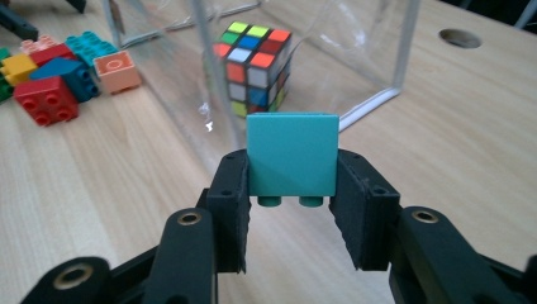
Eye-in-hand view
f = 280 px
The physical width of the teal building block comes out to 3 centimeters.
The estimated depth of the wooden table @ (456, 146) from the camera is 23 centimeters.
The camera's distance to the teal building block comes out to 9 centimeters.
